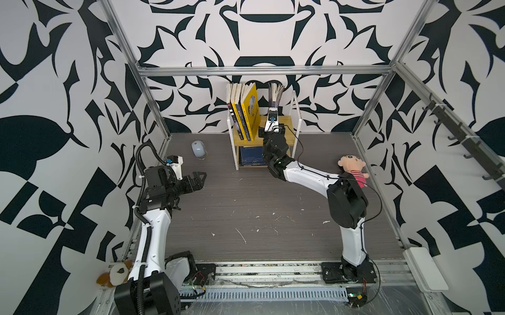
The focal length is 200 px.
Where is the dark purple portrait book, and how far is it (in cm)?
(238, 105), 77.4 cm
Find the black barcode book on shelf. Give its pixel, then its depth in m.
(231, 106), 0.782 m
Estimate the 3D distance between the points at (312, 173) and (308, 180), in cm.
2.5
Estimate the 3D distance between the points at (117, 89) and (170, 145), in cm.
44.7
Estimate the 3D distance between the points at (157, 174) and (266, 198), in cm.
53.4
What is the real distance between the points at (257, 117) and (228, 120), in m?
0.186
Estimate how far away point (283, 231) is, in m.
0.865
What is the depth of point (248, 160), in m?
1.006
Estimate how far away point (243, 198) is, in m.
0.970
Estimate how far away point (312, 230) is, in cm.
86.9
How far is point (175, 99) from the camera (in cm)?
110.1
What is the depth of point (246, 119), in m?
0.826
